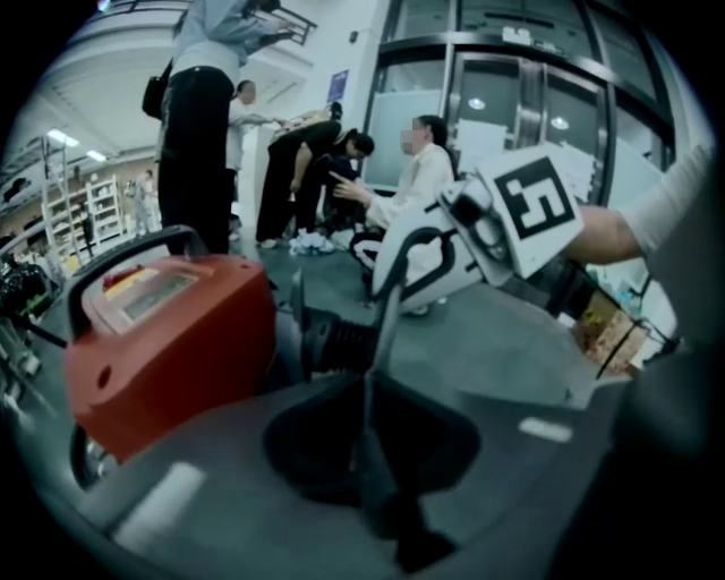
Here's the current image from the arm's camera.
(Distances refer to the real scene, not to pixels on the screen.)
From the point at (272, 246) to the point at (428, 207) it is 169.1 centimeters.
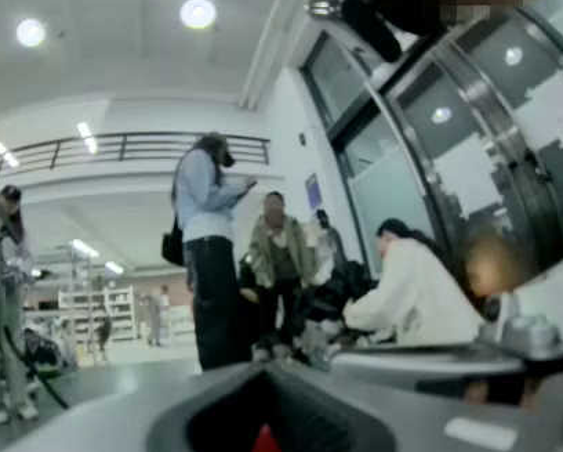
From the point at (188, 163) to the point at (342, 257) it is 187.4 centimeters.
